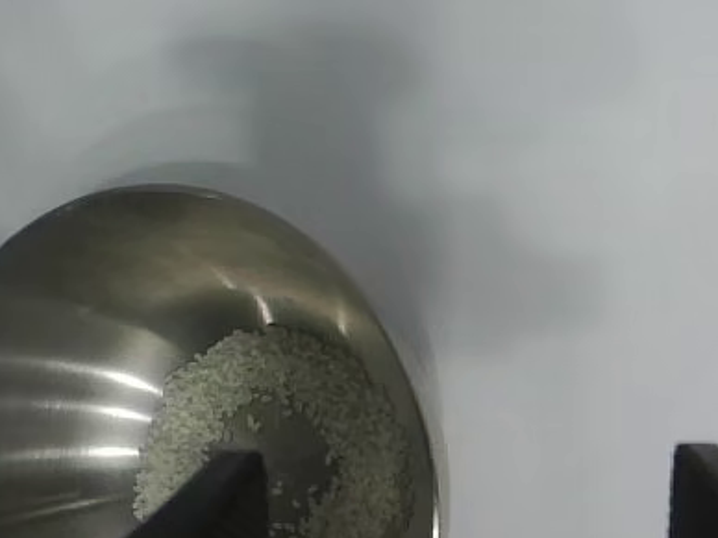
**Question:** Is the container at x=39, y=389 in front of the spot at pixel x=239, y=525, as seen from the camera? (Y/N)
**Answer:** N

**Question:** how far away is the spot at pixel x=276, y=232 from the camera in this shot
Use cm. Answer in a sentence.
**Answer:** Measured from the camera, the spot at pixel x=276, y=232 is 23.7 cm away.

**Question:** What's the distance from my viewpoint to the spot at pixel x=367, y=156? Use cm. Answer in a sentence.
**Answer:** Looking through the camera, the spot at pixel x=367, y=156 is about 27.1 cm away.

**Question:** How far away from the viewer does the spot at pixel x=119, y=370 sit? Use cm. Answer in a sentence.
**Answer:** In this image, the depth of the spot at pixel x=119, y=370 is roughly 27.9 cm.

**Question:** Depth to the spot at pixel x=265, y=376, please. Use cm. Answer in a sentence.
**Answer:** Relative to the camera, the spot at pixel x=265, y=376 sits at a depth of 27.8 cm.

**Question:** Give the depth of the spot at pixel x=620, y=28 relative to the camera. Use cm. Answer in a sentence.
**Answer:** In this image, the depth of the spot at pixel x=620, y=28 is roughly 25.0 cm.

